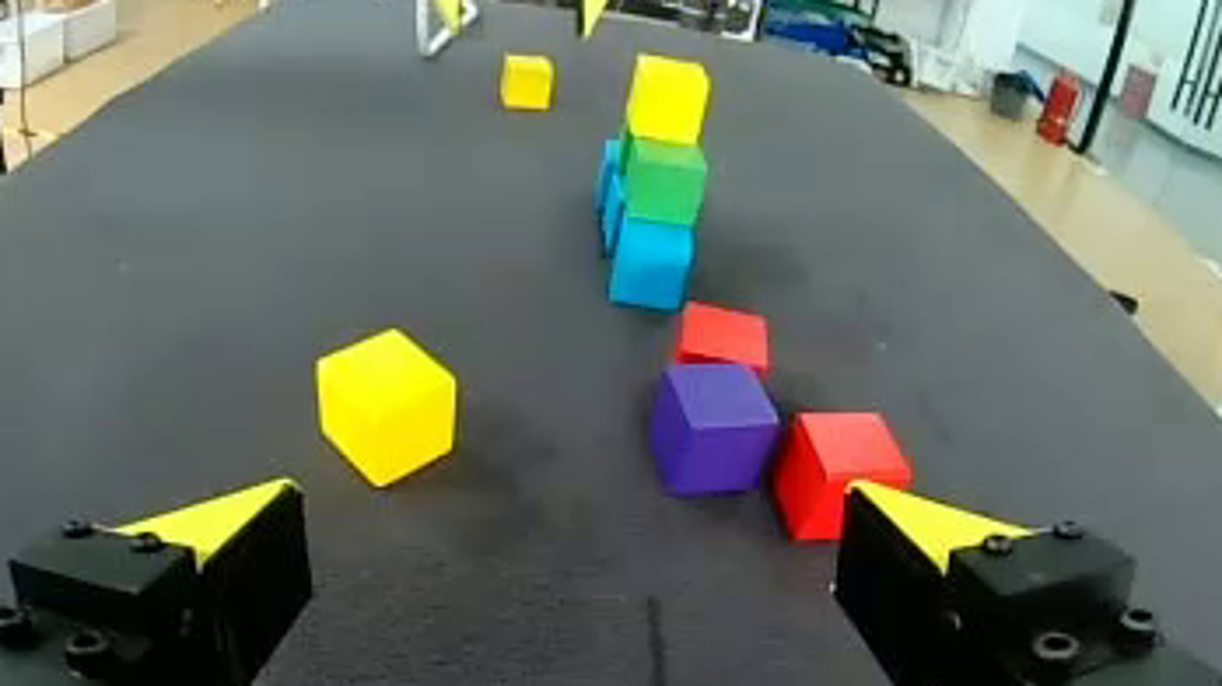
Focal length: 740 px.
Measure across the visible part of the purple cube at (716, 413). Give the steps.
Physical size ≈ 4.0 cm
Opposite edges: (716, 365), (716, 491)
Apparent size = 491 − 365 = 126 px
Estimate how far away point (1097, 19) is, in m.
3.858
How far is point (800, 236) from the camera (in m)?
0.407
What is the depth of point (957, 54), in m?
4.628
